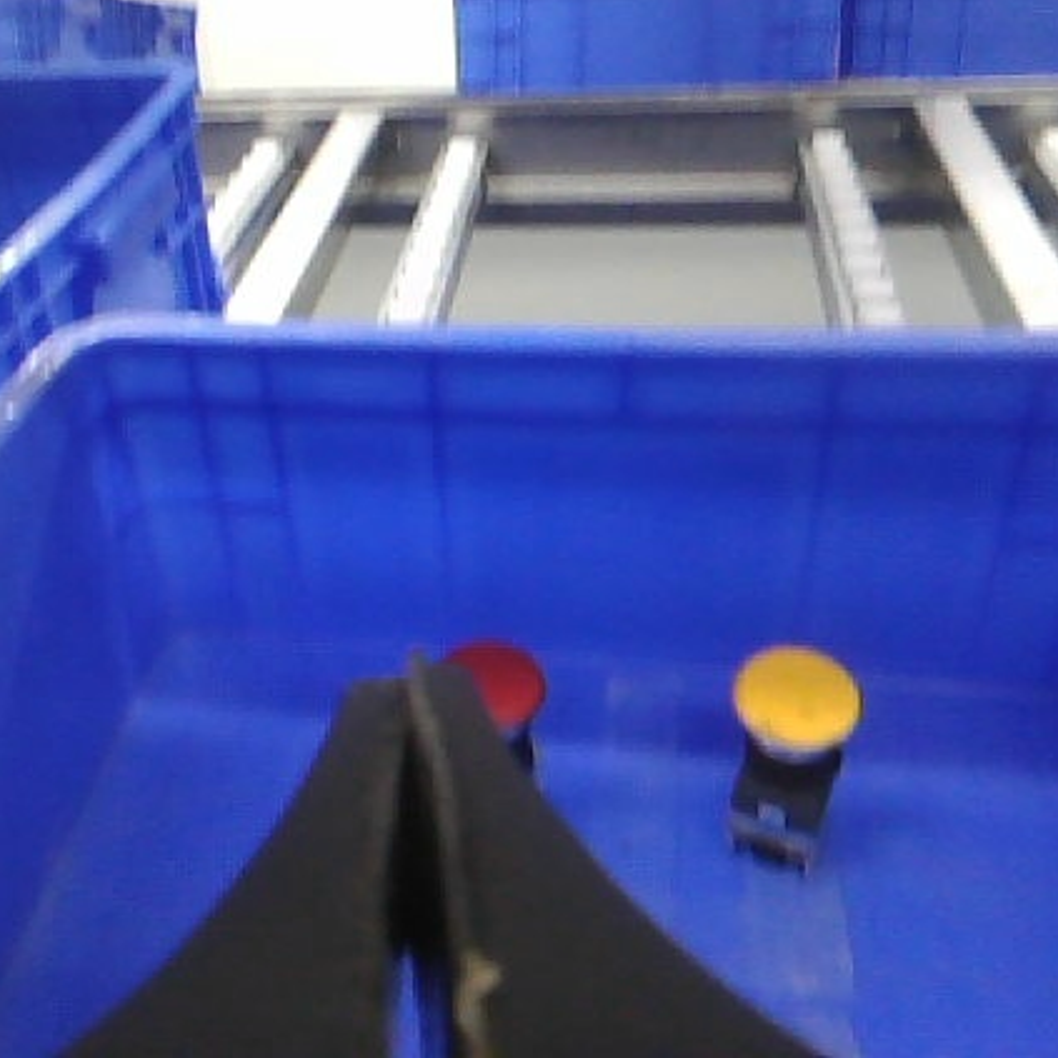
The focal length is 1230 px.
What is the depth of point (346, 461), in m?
0.481
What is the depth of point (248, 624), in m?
0.542
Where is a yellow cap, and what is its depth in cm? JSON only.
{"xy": [796, 696], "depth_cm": 40.0}
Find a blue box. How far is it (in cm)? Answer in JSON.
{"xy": [689, 18], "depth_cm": 142.7}
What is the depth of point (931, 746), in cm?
47.3
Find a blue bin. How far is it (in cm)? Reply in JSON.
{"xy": [28, 744], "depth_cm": 43.3}
